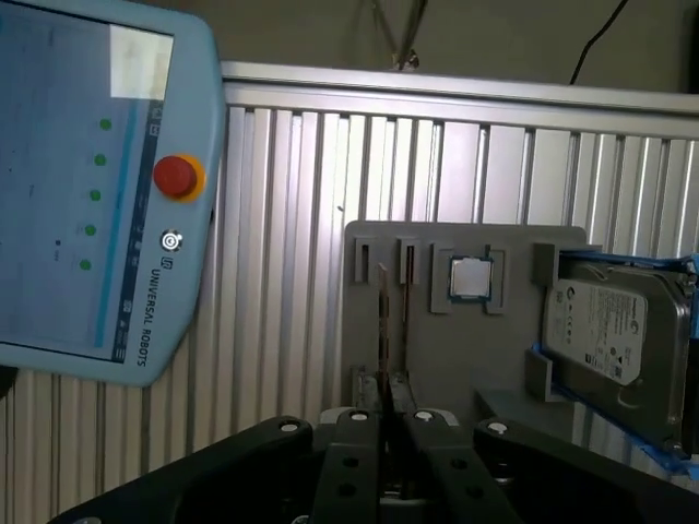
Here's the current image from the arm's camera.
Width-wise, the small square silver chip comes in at 34 millimetres.
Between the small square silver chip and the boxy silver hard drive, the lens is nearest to the boxy silver hard drive.
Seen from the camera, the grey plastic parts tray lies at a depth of 371 millimetres.
